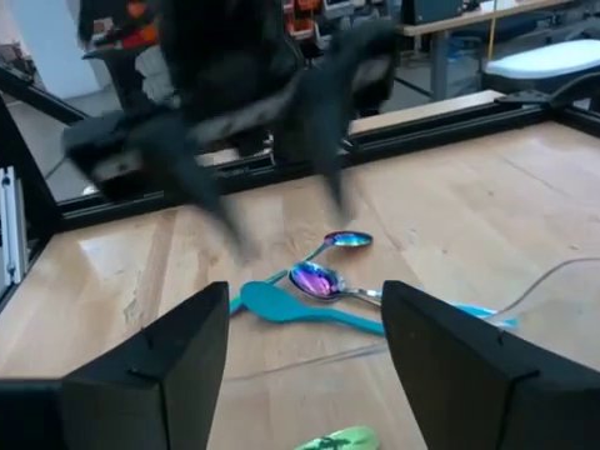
farther from viewpoint pixel x=159, y=345 vs pixel x=360, y=164	Pixel x=360, y=164.
pixel x=519, y=316 distance from viewpoint	0.306 metres.
3D distance between pixel x=159, y=345 and pixel x=226, y=295	0.033 metres.
pixel x=226, y=295 distance from viewpoint	0.099 metres.
depth of pixel x=65, y=344	0.349 metres.
pixel x=461, y=144 to pixel x=519, y=316 dist	0.328 metres.
farther of pixel x=461, y=144 and pixel x=429, y=351	Pixel x=461, y=144.
